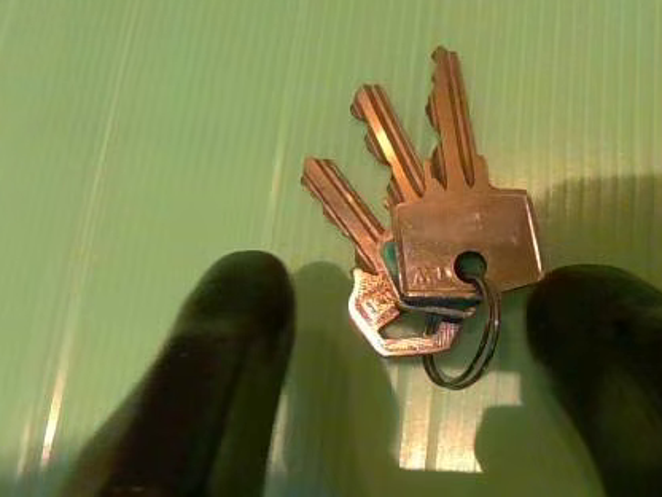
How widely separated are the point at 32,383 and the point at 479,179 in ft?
0.312

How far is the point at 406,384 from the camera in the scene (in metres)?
0.106

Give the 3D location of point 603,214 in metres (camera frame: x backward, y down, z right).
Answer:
(-0.103, -0.006, 0.045)

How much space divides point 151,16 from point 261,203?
0.055 meters

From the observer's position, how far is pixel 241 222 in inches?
4.88

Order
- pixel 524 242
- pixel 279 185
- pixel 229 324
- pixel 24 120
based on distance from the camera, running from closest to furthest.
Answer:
pixel 229 324
pixel 524 242
pixel 279 185
pixel 24 120

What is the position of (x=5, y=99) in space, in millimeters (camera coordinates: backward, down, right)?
(-154, -35, -76)

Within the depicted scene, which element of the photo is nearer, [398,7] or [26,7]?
[398,7]

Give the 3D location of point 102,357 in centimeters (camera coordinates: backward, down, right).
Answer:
(-12.6, 2.1, -4.4)

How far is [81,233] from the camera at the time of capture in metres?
0.136

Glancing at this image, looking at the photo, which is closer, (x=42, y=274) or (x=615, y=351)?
(x=615, y=351)

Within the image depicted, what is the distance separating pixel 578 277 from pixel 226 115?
0.075 m

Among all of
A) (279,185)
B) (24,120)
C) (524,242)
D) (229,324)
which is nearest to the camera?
(229,324)

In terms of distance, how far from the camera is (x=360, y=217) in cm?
11.5

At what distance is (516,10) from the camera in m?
0.116

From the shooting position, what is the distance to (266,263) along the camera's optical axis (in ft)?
0.344

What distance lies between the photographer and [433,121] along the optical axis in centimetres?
11.5

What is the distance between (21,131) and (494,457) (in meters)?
0.124

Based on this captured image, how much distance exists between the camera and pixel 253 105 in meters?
0.130

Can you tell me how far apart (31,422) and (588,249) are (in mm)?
109

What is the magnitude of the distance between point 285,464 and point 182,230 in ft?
0.162

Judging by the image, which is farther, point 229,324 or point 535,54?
point 535,54

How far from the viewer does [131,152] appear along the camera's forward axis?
137 mm
